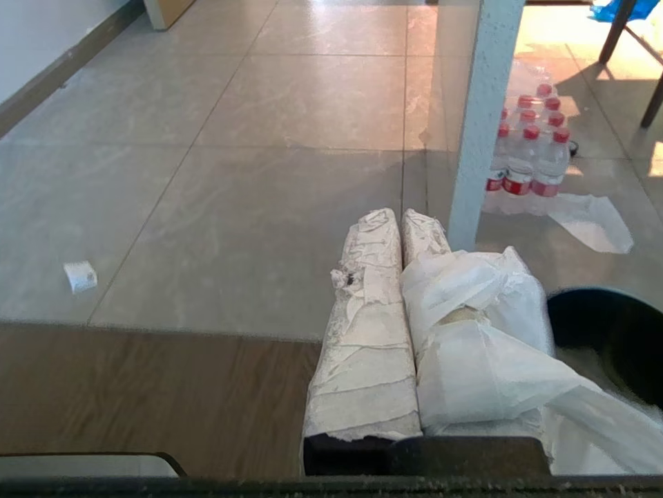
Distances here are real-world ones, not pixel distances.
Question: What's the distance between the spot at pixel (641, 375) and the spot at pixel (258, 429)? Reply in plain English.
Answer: The estimated distance from the spot at pixel (258, 429) to the spot at pixel (641, 375) is 58.0cm.

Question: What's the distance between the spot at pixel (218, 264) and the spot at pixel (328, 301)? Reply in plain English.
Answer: The estimated distance from the spot at pixel (328, 301) to the spot at pixel (218, 264) is 27.1cm.

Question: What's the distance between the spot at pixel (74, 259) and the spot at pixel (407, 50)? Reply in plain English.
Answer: The estimated distance from the spot at pixel (407, 50) to the spot at pixel (74, 259) is 134.6cm.

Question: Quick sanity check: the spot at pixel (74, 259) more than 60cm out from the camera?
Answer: yes

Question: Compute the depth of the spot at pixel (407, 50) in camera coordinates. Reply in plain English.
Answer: The spot at pixel (407, 50) sits 170.1cm from the camera.

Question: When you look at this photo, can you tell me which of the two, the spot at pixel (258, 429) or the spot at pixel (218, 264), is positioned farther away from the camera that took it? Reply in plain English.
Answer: Comparing the spot at pixel (258, 429) with the spot at pixel (218, 264), the object at greater depth is the spot at pixel (218, 264).

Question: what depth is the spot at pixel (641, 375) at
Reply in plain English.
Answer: By my estimate, the spot at pixel (641, 375) is 57.3cm from the camera.

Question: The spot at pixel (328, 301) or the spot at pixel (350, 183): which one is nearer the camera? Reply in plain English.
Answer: Comparing the spot at pixel (328, 301) with the spot at pixel (350, 183), the nearer to the camera is the spot at pixel (328, 301).

